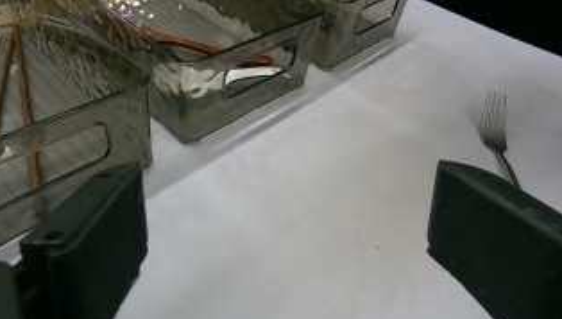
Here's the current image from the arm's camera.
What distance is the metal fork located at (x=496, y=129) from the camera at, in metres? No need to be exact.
about 0.39 metres
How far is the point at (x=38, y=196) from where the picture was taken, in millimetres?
about 218 millimetres
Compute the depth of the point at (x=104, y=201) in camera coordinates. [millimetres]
about 75 millimetres
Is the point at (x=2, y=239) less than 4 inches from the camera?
no
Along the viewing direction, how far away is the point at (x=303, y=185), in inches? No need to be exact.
about 12 inches
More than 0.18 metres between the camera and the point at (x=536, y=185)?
yes
